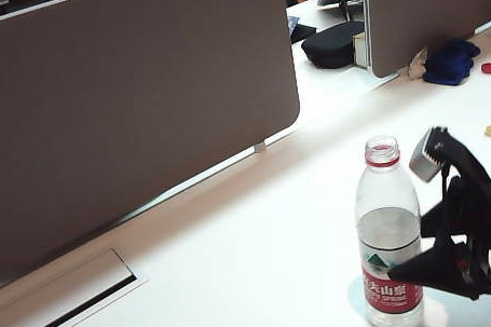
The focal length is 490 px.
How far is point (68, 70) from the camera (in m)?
0.653
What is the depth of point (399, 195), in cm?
44.8
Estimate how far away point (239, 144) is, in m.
0.872
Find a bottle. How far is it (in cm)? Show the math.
Pixel: (387, 214)
Endpoints: (358, 237), (419, 234)
Apparent size = sqrt((419 - 358)^2 + (237 - 234)^2) = 61 px
Real size: about 5.6 cm
Distance = focal length * real size / apparent size = 490 * 5.6 / 61 = 45.0 cm
